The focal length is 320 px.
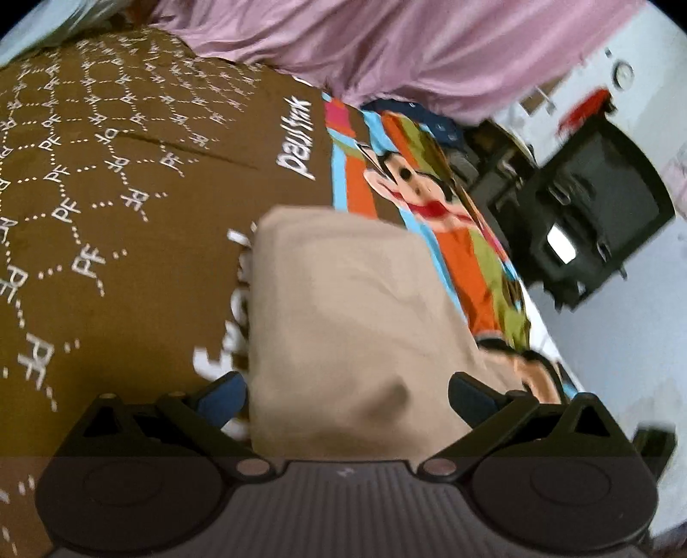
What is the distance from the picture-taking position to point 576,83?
1.152 m

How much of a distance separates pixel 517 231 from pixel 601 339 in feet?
3.742

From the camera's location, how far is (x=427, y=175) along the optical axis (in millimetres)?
836

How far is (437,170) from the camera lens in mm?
867

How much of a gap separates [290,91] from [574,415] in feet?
3.082

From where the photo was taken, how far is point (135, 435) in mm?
63

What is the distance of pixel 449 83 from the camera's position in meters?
1.180

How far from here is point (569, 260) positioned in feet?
2.859

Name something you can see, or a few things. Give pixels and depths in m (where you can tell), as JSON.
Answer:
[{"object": "brown patterned cover", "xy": [107, 206], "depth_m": 0.235}, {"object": "beige garment", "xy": [344, 309]}]

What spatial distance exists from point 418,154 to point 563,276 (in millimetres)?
626

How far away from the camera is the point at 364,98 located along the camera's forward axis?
3.637 ft

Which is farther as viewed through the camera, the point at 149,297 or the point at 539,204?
the point at 539,204

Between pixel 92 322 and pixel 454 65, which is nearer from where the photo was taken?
pixel 92 322

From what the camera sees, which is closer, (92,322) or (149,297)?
(92,322)

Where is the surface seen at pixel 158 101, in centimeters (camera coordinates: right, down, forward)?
(-31.9, -33.3, 39.2)

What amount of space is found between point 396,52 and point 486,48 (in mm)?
434

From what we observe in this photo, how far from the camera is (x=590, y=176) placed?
0.763m

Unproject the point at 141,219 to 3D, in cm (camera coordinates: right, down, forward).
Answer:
(-19.7, -7.6, 25.3)
